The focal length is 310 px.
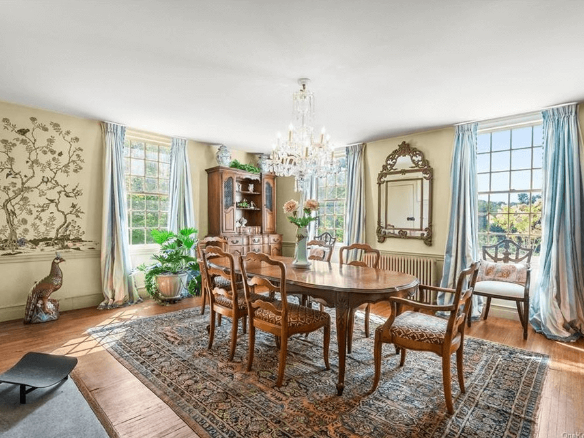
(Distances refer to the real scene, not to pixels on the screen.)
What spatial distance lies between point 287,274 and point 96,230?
10.7 feet

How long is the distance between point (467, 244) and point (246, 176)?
3771mm

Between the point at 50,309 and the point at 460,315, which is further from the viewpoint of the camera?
the point at 50,309

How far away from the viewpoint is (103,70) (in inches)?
109

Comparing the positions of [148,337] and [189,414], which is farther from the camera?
[148,337]

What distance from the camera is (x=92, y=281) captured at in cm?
438

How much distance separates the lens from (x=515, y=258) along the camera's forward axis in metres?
4.13

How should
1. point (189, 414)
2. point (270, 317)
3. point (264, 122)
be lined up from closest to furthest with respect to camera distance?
point (189, 414) → point (270, 317) → point (264, 122)

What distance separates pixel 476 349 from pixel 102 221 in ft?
16.0

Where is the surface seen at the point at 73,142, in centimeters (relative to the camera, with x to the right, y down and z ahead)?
(-300, -105, 417)

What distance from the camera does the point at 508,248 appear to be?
423cm

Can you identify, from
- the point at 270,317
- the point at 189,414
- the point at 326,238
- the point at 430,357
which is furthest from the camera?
the point at 326,238

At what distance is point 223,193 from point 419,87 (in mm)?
3503

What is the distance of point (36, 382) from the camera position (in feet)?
7.00

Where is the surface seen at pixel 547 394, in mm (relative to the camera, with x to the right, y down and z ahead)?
(1888, 1298, 2400)

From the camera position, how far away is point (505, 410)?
216 cm

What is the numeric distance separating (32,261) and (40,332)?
1.05m

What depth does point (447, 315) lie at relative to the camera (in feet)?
14.2

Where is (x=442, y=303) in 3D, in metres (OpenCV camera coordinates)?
(2.13, 1.20, 4.53)

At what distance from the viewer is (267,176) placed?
20.4 ft

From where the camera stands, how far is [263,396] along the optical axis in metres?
2.24

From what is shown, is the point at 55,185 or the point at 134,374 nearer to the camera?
the point at 134,374

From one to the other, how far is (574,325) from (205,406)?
13.2 ft
